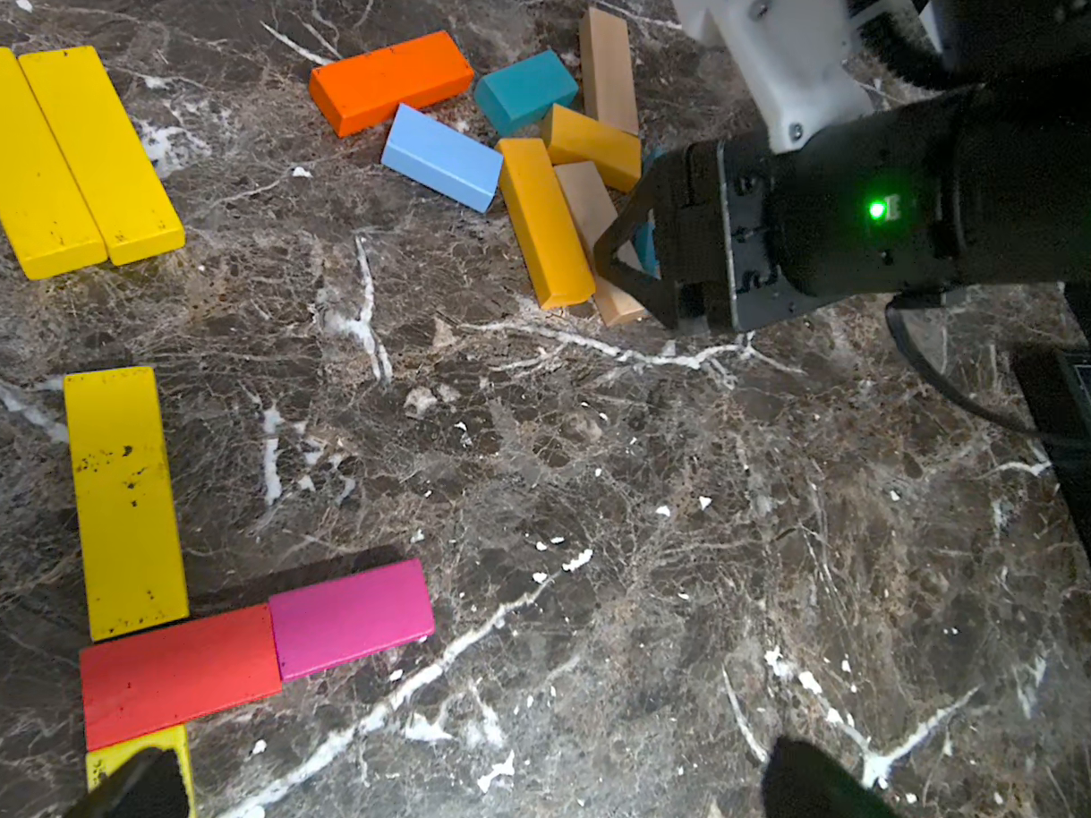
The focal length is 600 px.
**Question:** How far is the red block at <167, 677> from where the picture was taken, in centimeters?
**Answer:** 20.2 cm.

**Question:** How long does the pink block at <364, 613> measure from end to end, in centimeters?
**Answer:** 5.9 cm.

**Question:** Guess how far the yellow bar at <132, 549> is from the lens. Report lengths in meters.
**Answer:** Its depth is about 0.210 m.

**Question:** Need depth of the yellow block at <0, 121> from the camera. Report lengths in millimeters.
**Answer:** Its depth is about 238 mm.

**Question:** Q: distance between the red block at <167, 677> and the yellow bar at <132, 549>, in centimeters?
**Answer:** ~4.2 cm

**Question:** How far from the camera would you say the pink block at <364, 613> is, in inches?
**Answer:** That's 9.0 in.

